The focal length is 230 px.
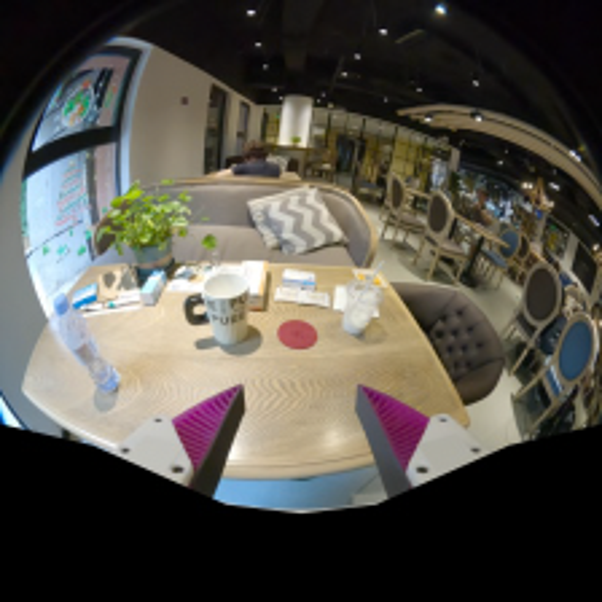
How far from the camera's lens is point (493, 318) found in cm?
203.6

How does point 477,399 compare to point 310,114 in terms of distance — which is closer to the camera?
point 477,399

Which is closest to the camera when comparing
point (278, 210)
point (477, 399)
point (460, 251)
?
point (477, 399)

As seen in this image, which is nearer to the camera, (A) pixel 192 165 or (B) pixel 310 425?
(B) pixel 310 425

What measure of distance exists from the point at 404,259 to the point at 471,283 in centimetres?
104.4

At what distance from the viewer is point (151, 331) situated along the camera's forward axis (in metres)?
0.459

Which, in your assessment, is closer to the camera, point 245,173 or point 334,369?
point 334,369

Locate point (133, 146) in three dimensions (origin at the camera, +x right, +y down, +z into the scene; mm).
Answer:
(-1423, -1287, 1207)

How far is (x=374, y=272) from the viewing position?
2.654ft

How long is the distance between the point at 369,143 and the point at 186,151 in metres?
4.875

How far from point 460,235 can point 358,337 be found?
12.006 feet

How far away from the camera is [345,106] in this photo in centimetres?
426.2

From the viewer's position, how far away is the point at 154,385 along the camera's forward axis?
14.07 inches

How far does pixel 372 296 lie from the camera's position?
0.499 meters

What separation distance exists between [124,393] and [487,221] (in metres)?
3.637

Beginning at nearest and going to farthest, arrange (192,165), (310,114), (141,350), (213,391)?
1. (213,391)
2. (141,350)
3. (192,165)
4. (310,114)

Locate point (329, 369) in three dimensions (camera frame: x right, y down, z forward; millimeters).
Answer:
(54, 140, 455)

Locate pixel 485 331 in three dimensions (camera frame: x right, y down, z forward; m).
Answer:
(0.704, 0.124, 0.691)

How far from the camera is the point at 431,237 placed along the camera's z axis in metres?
2.301

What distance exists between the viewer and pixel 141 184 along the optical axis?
1.545 metres

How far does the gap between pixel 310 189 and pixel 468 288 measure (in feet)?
8.007

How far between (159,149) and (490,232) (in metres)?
3.964

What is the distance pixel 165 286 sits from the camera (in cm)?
60.0
